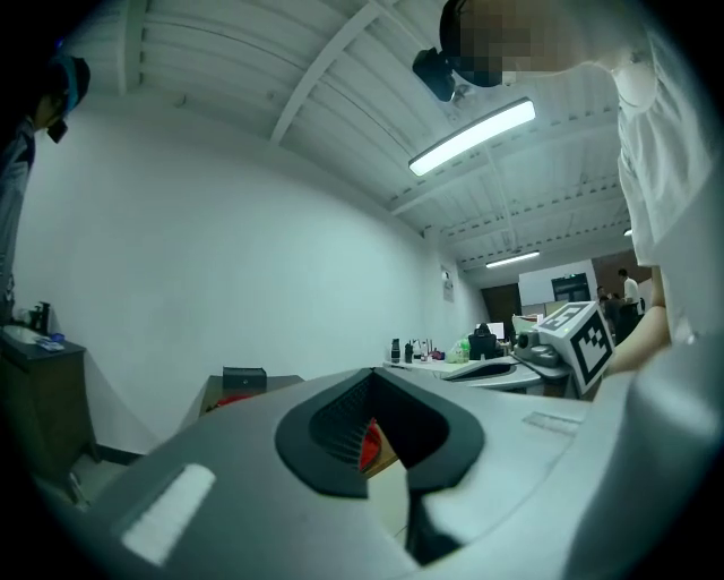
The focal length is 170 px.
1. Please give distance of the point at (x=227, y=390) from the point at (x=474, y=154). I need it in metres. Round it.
About 3.0 m.
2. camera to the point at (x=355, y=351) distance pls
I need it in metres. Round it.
About 1.6 m.
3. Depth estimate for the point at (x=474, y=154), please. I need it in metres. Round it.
About 1.5 m.
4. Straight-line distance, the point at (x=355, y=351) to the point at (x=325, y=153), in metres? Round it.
About 2.1 m.
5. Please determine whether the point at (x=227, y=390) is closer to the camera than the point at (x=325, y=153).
Yes.
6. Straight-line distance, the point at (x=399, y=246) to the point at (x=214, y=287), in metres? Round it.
About 2.2 m.
